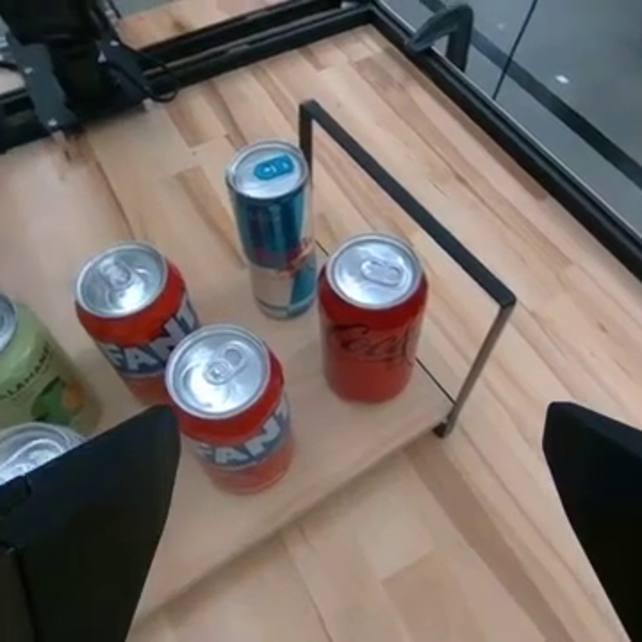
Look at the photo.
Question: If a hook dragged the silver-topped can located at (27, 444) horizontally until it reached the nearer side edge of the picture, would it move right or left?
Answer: Left

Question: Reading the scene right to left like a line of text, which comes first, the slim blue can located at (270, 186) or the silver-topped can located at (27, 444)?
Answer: The slim blue can

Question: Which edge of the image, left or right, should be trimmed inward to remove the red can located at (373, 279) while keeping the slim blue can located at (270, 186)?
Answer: Right

